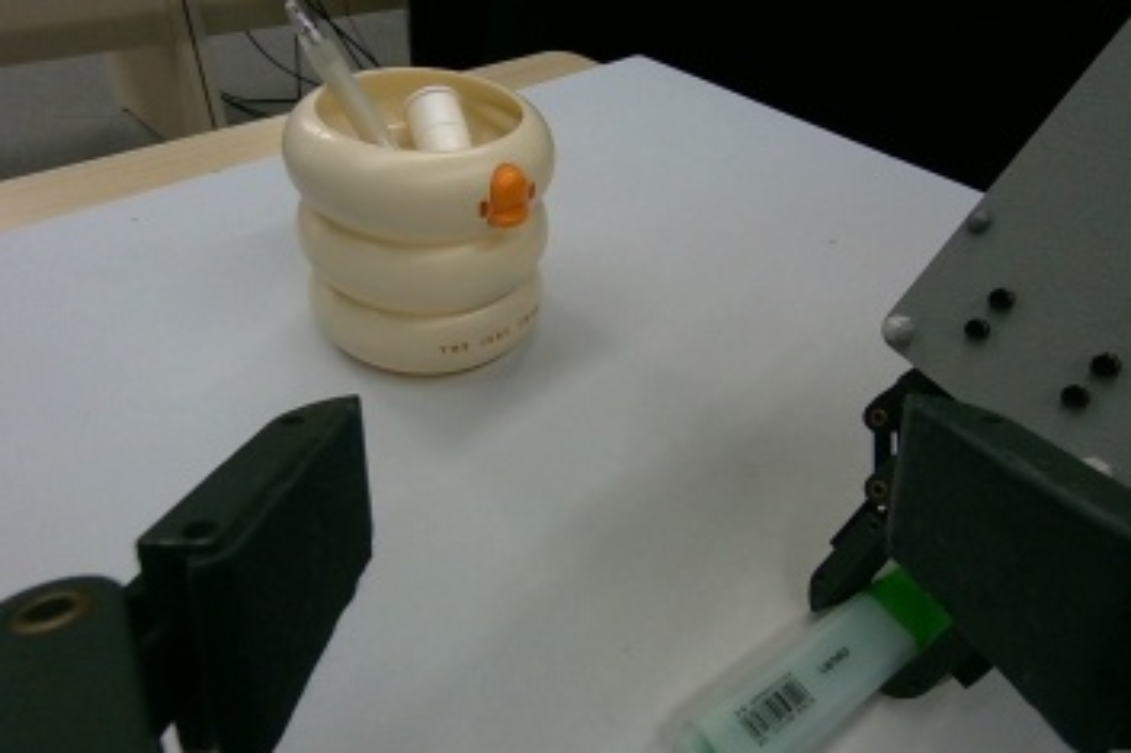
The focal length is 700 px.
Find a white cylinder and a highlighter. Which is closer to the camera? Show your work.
White cylinder: pixel (440, 113), depth ≈ 28.8 cm
Highlighter: pixel (796, 700), depth ≈ 19.6 cm
Comparison: 19.6 < 28.8
Closer to the camera: highlighter
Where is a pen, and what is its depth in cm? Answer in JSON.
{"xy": [331, 75], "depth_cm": 26.3}
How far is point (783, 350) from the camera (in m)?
0.339
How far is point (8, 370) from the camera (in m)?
0.275
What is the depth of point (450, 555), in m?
0.236
